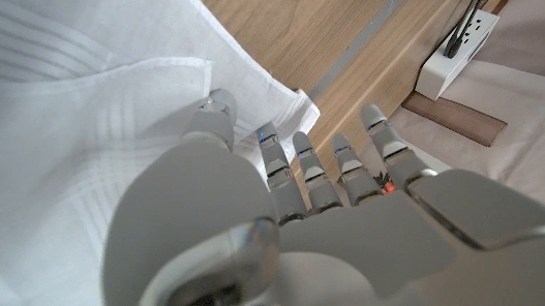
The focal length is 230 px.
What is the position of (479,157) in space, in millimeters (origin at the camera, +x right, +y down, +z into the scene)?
(335, 7, 360)

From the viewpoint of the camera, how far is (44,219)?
102 mm

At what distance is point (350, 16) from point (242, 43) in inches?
3.34

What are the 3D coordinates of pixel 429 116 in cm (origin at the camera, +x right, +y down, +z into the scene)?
(29.6, -6.3, 42.1)

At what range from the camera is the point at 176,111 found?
110 mm

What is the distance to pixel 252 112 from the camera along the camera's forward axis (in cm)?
14.2

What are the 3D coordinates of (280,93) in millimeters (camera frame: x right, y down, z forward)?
(6, -35, 148)

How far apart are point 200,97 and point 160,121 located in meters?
0.021

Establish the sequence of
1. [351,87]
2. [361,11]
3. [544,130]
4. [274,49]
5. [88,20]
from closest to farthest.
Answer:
[88,20], [274,49], [361,11], [351,87], [544,130]

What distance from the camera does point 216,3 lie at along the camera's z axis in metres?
0.097

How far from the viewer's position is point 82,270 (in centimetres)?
13.0

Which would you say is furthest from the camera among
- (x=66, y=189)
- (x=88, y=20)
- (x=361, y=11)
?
(x=361, y=11)

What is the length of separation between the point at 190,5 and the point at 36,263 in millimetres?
128

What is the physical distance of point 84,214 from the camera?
112 mm

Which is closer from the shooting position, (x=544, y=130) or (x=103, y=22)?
(x=103, y=22)

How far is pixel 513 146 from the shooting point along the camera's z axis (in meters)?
0.344

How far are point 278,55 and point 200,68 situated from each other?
0.048 m

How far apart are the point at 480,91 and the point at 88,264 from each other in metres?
0.569

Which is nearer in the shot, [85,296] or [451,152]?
[85,296]

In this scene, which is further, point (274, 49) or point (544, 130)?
point (544, 130)

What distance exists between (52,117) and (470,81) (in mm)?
568

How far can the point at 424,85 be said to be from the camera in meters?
0.344

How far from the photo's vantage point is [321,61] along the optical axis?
0.524ft
